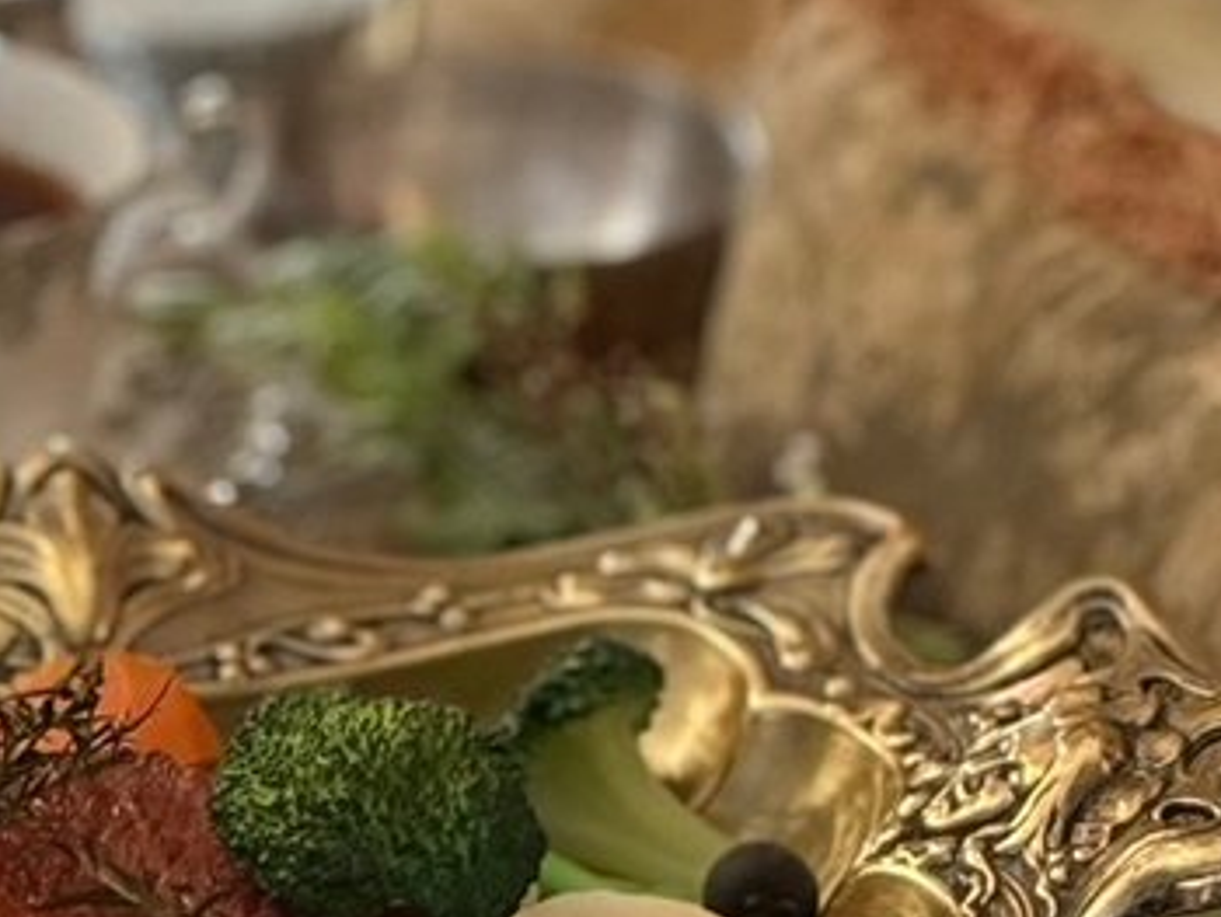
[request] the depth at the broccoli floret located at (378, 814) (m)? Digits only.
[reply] 0.967
